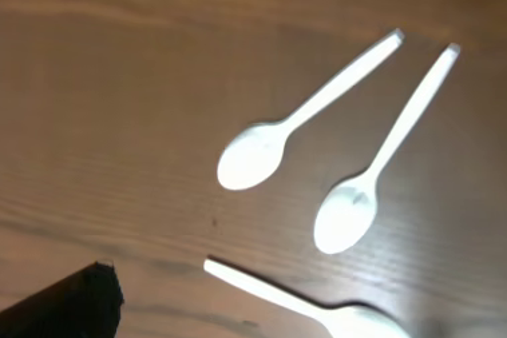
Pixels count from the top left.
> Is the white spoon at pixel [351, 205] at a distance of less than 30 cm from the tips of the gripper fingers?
yes
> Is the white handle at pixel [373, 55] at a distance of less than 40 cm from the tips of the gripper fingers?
yes
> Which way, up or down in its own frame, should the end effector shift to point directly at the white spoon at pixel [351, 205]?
down
